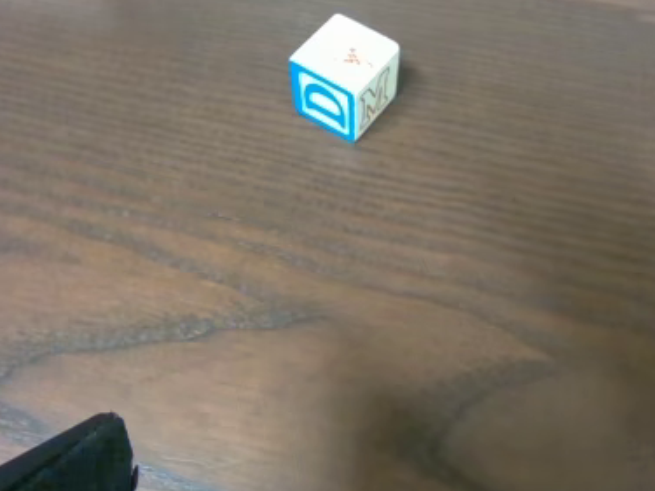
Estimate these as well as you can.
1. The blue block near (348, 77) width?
4.2 centimetres or so.
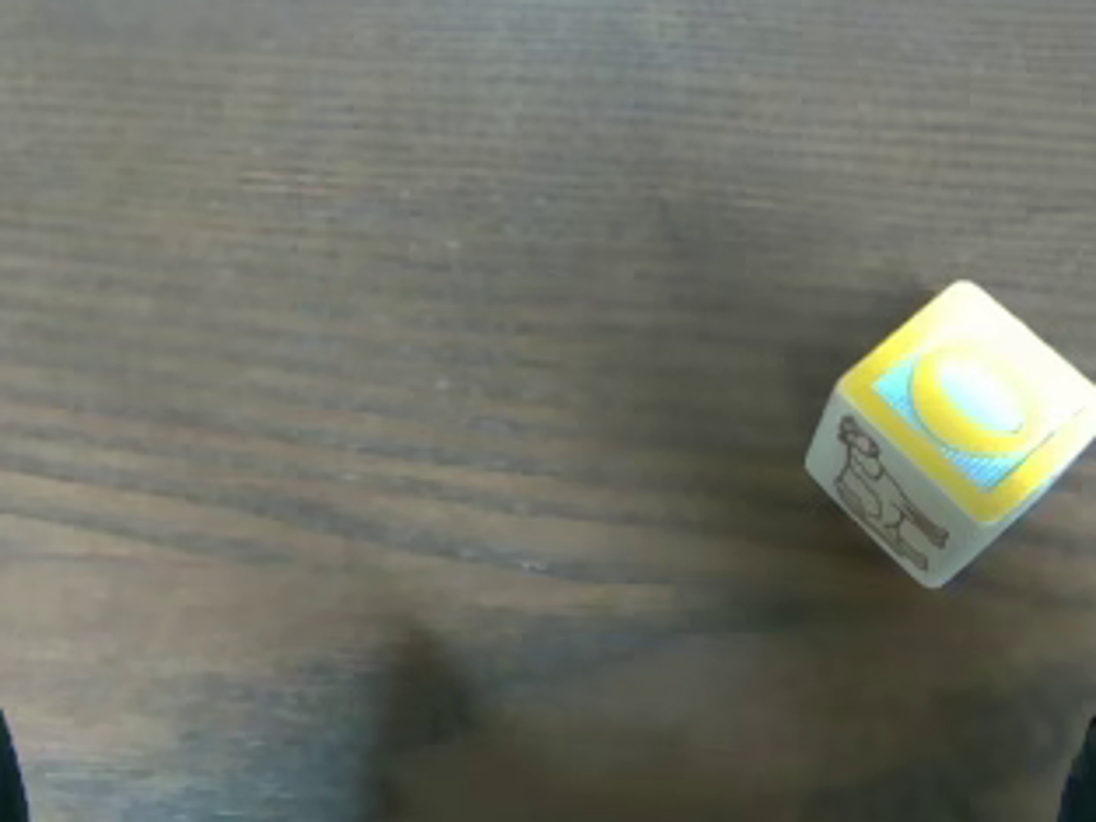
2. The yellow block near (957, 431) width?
4.0 centimetres or so.
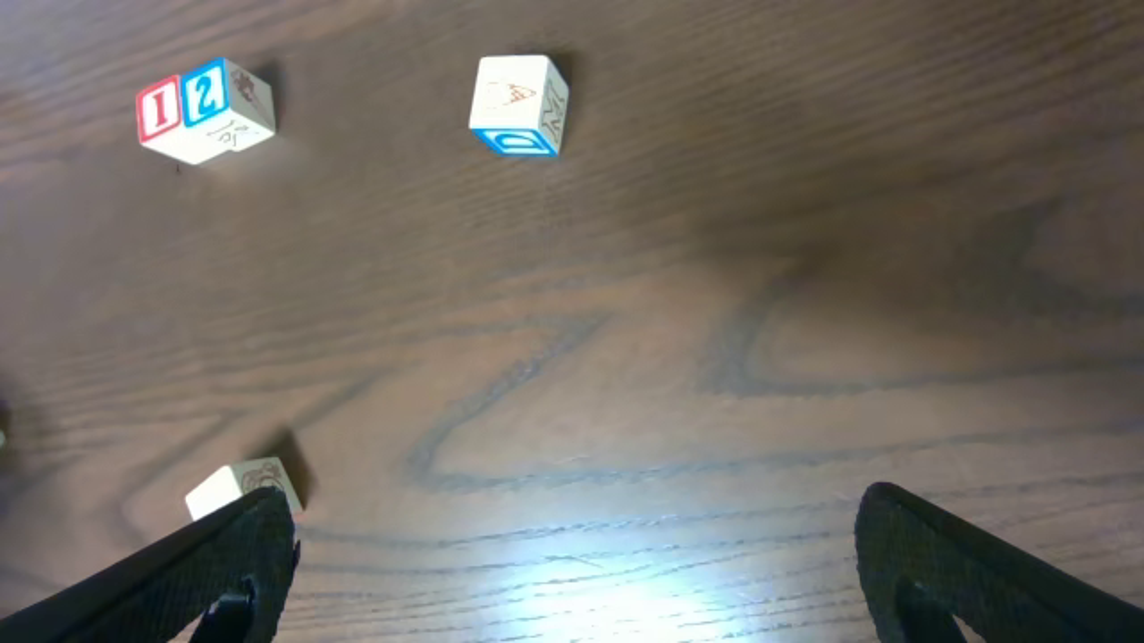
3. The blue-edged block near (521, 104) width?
3.9 centimetres or so.
